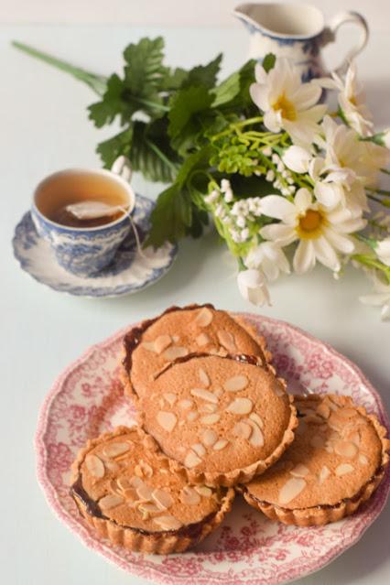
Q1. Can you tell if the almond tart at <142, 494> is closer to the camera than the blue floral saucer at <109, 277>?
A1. yes

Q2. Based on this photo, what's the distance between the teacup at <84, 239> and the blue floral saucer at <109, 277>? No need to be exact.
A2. About 5cm apart.

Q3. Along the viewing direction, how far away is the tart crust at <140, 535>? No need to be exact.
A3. The tart crust at <140, 535> sits about 89cm away.

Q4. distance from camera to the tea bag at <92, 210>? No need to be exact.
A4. Approximately 111cm.

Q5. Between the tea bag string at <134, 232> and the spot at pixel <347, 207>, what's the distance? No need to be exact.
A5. Estimated: 21cm.

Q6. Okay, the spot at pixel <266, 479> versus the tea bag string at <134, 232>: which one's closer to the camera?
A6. The spot at pixel <266, 479>, by the look of it.

